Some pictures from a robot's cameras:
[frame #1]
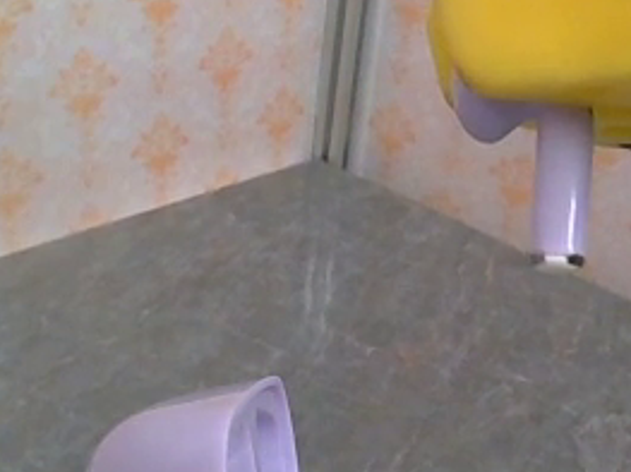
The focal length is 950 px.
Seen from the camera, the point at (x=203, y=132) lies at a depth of 83 cm.
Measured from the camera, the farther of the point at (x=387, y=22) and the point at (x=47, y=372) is the point at (x=387, y=22).
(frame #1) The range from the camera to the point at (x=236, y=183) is 88 cm.
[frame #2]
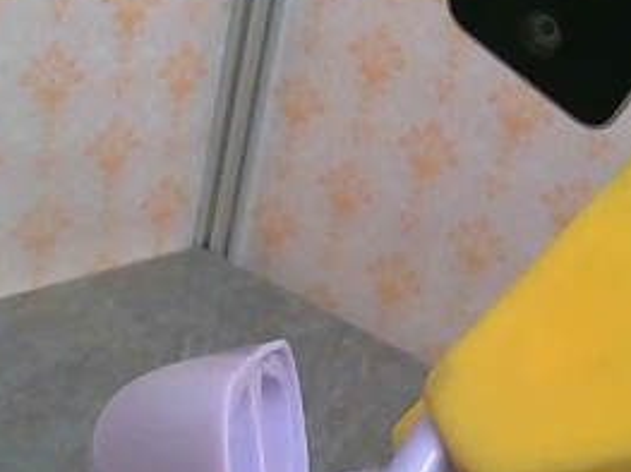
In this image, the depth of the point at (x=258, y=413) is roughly 9 cm.
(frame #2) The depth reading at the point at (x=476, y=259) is 82 cm.
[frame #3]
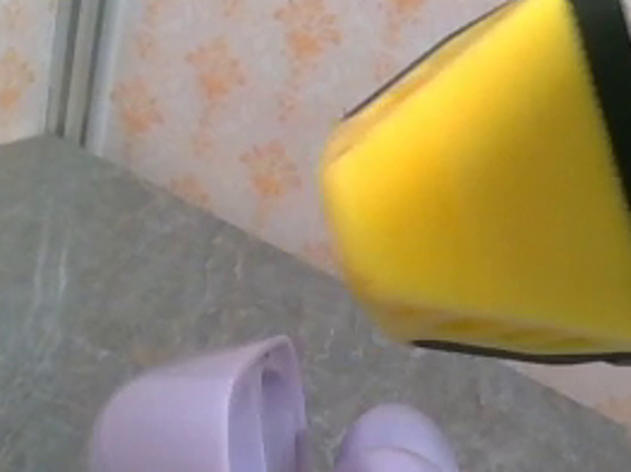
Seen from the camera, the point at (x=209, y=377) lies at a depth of 8 cm.
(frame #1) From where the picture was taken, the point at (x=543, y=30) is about 10 cm away.
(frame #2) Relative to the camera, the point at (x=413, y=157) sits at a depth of 84 cm.
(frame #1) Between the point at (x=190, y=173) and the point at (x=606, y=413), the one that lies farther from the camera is the point at (x=190, y=173).
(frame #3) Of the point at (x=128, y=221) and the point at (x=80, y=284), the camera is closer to the point at (x=80, y=284).
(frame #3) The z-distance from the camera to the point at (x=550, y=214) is 13 cm.
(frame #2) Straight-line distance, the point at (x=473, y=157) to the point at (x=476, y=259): 9 cm.
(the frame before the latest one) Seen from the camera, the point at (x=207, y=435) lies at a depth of 7 cm.
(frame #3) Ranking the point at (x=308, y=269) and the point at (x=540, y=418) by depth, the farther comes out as the point at (x=308, y=269).
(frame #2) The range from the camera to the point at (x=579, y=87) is 18 cm.
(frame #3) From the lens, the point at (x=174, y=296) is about 65 cm away.
